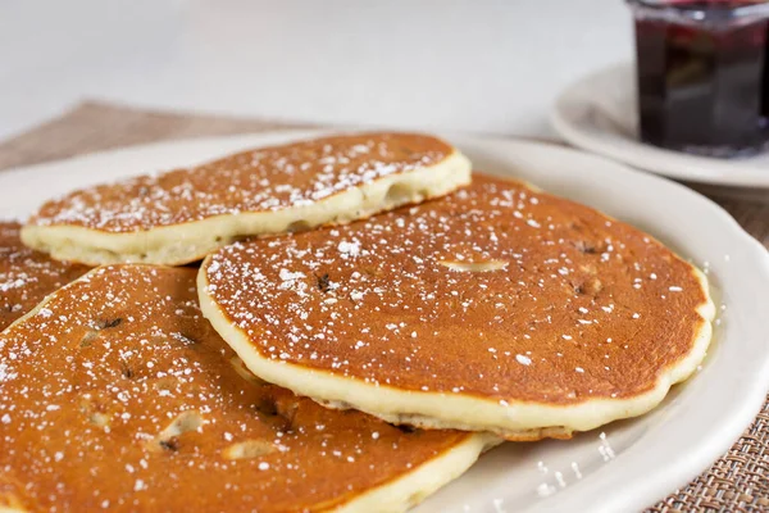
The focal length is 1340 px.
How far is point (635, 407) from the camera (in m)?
0.298
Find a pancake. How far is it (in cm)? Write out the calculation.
Position in the image: (467, 312)
Edge pixels: (201, 304), (709, 323)
Size in the image = √((709 - 201)² + (323 - 304)²) = 508 px
Physical size ≈ 12.0 cm
Depth = focal length × physical size / size in the image = 1340 × 12.0 / 508 = 31.7 cm
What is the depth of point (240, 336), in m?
0.308
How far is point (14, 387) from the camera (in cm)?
30.3
